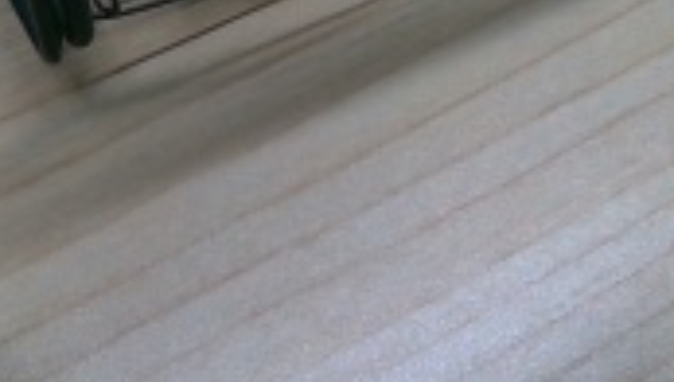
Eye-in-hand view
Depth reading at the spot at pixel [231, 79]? roughly 0.125 m
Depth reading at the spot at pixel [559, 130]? roughly 0.125 m
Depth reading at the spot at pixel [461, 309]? roughly 0.109 m
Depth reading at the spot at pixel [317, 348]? roughly 0.104 m
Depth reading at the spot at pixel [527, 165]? roughly 0.121 m
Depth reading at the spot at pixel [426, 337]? roughly 0.106 m
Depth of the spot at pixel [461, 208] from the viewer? roughly 0.117 m
